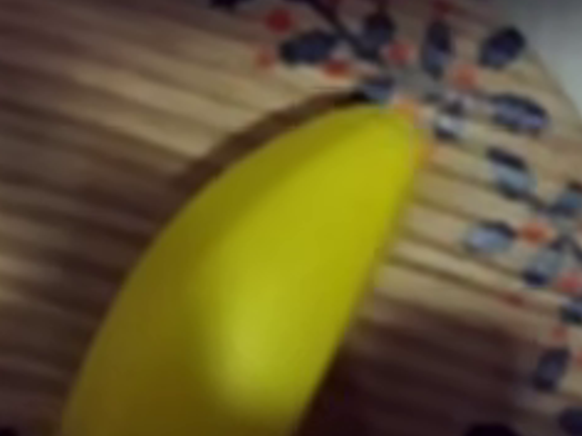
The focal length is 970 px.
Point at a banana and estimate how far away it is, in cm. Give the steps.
Location: (229, 318)
Edge pixels: (90, 354), (297, 421)
Span in pixels = √((297 − 90)² + (421 − 354)²) = 218 px
Actual span ≈ 2.8 cm
Depth = focal length × actual span / span in pixels = 970 × 2.8 / 218 = 12.5 cm
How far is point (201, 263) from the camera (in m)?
0.118
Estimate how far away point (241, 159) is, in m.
0.135
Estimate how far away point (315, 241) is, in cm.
11.9
